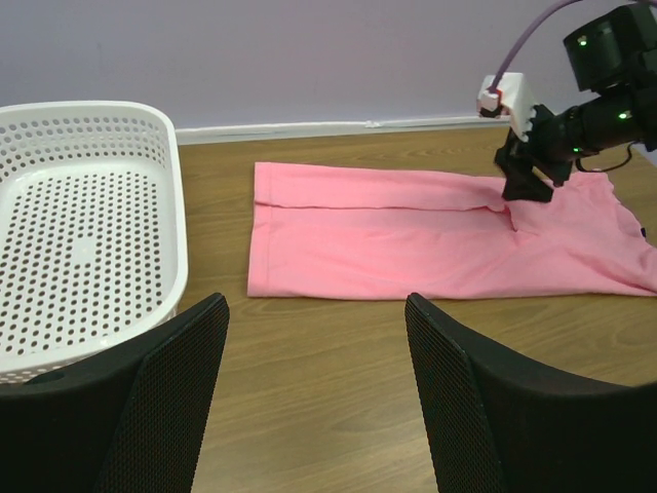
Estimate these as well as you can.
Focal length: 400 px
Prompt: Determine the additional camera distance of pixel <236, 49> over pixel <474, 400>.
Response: 500 millimeters

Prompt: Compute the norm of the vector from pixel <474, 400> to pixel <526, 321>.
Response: 469 millimeters

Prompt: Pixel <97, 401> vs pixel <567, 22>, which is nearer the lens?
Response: pixel <97, 401>

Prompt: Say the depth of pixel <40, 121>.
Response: 505 millimeters

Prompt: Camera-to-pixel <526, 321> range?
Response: 495 millimeters

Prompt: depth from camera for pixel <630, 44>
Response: 370 millimeters

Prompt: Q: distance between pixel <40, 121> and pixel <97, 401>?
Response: 580 millimeters

